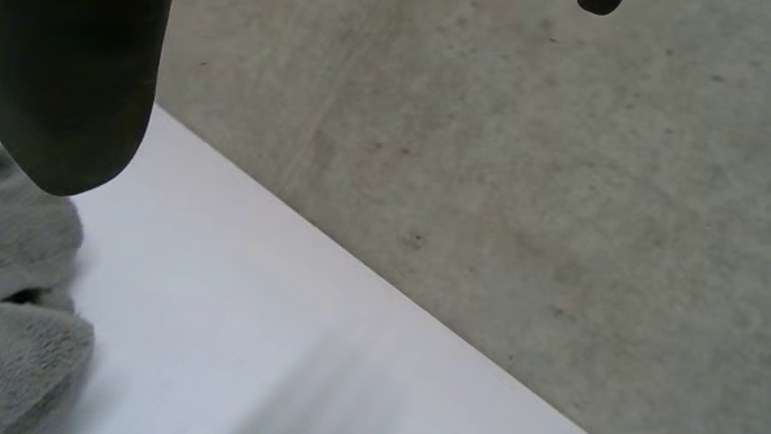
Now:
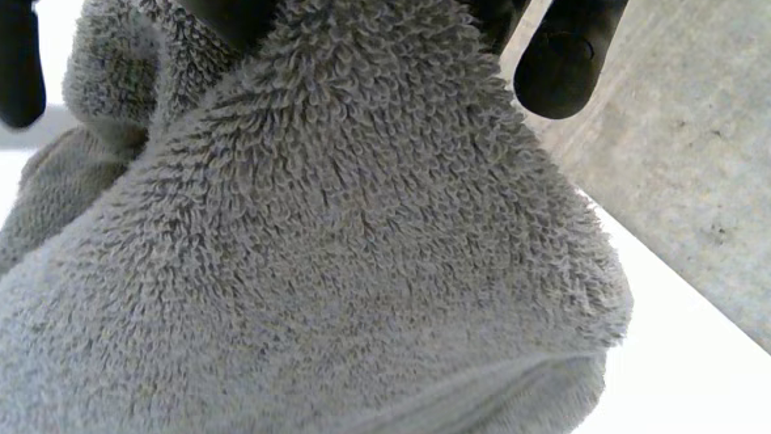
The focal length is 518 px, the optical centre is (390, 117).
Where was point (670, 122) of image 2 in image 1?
[369, 145]
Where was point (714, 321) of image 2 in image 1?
[415, 320]
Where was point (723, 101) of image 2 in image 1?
[407, 123]
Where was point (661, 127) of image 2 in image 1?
[362, 150]
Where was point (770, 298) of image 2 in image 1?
[456, 289]
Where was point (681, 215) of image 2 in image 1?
[386, 228]
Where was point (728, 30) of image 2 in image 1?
[405, 61]
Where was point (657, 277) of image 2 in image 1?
[367, 289]
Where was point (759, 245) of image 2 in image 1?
[445, 245]
